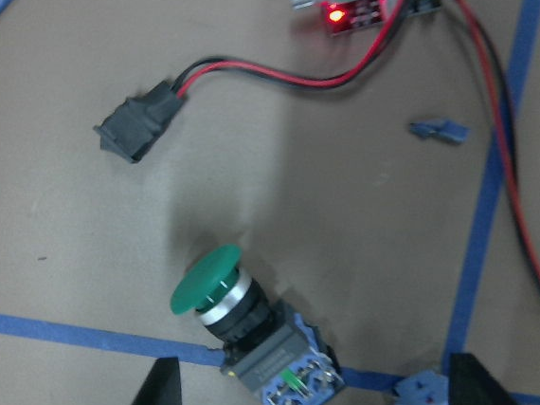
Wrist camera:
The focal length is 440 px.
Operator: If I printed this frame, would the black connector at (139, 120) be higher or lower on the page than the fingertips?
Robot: higher
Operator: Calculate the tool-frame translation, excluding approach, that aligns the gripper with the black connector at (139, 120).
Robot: left 70mm, then up 90mm
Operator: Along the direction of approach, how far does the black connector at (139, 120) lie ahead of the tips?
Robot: around 33mm
